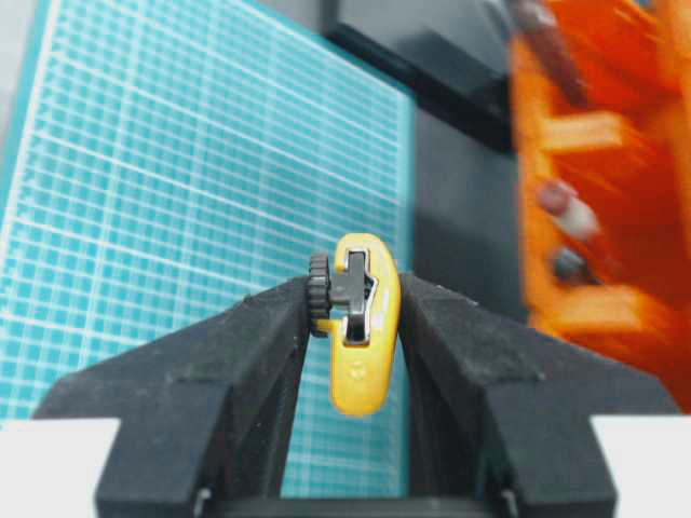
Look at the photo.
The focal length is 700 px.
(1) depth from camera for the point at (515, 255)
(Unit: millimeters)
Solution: 658
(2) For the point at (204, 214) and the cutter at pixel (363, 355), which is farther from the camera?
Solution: point at (204, 214)
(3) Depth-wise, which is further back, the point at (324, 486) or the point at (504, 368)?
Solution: point at (324, 486)
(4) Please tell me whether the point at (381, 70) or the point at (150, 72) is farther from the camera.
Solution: point at (381, 70)
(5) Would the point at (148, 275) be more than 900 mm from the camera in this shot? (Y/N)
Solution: N
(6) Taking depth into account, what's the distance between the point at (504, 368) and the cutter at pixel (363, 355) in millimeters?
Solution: 42
